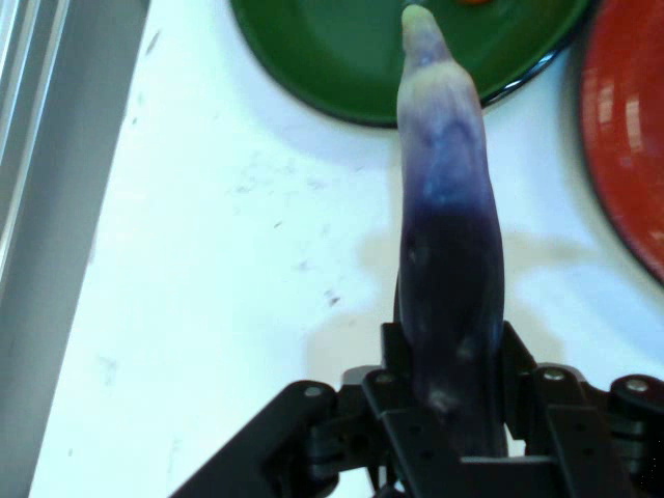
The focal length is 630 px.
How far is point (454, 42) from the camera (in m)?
0.365
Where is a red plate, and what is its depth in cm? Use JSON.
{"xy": [624, 72], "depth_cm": 31.5}
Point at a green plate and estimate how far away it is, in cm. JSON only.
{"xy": [333, 51], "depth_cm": 38.8}
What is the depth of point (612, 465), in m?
0.097
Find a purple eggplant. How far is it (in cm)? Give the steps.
Location: (450, 265)
Opposite edges: (402, 231), (499, 230)
Apparent size = sqrt((499 - 402)^2 + (231 - 230)^2) = 97 px
Real size ≈ 2.5 cm
Depth = focal length * real size / apparent size = 630 * 2.5 / 97 = 16.2 cm
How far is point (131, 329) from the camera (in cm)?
44.1
